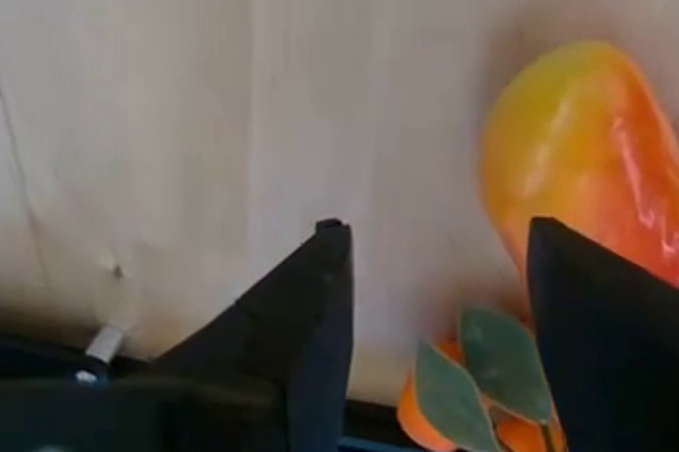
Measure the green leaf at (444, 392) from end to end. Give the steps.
Physical span ~ 4.1 cm
Edge pixels: (421, 345), (474, 451)
Span in pixels = sqrt((474 - 421)**2 + (451 - 345)**2) = 119 px
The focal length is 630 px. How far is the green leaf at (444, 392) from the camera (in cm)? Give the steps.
Distance from the camera = focal length * physical span / span in pixels = 630 * 4.1 / 119 = 21.7 cm
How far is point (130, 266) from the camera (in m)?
0.27
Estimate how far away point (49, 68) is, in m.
0.22
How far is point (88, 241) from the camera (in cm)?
26.1
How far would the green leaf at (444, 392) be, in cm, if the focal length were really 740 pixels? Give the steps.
Distance from the camera = focal length * physical span / span in pixels = 740 * 4.1 / 119 = 25.5 cm
